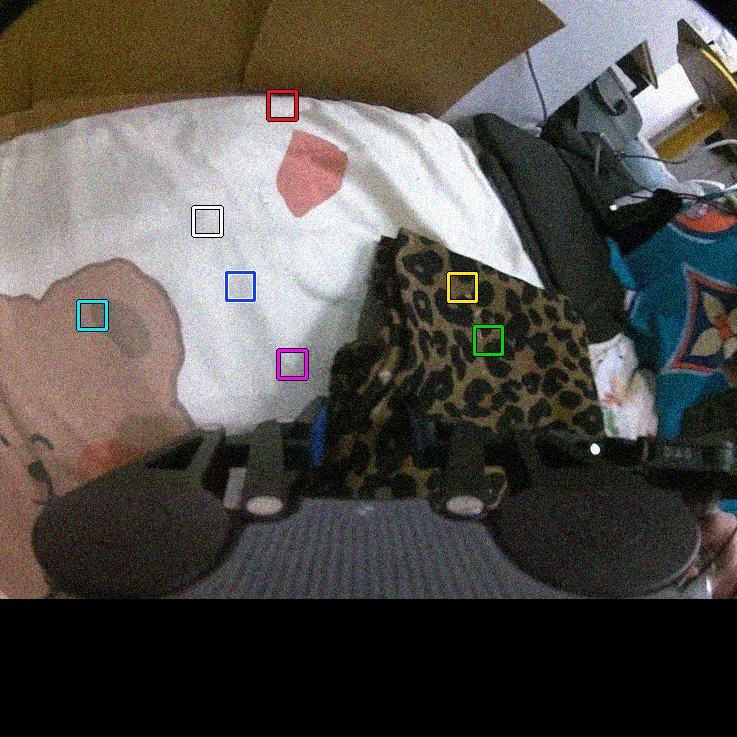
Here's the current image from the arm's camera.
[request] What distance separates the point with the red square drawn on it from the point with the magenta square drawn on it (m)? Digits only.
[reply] 0.206
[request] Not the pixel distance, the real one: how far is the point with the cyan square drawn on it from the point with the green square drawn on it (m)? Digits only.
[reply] 0.231
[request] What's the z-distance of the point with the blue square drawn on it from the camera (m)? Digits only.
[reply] 0.166
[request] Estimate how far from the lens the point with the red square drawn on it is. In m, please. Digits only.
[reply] 0.227
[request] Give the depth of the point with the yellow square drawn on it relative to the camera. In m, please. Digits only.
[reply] 0.217
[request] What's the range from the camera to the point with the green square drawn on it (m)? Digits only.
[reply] 0.222
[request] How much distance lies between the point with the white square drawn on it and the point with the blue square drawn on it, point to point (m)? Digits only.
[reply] 0.045
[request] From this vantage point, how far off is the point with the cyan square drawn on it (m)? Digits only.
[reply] 0.121
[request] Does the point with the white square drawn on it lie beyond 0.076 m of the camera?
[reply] yes
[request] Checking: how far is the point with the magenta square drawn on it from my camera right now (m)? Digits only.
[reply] 0.167
